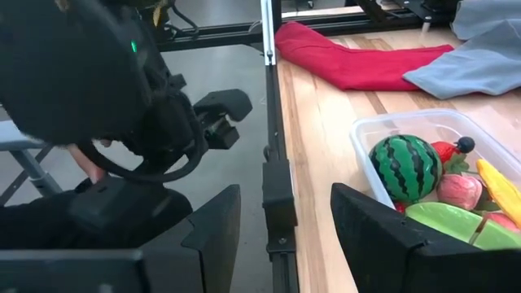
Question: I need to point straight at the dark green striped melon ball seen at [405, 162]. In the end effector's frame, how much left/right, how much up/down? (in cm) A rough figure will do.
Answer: right 11 / down 3

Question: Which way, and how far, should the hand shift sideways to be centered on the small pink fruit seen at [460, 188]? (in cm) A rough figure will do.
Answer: right 15

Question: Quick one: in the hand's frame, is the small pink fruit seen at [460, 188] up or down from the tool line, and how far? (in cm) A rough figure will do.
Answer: down 5

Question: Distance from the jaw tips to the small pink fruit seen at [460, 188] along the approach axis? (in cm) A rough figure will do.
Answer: 9

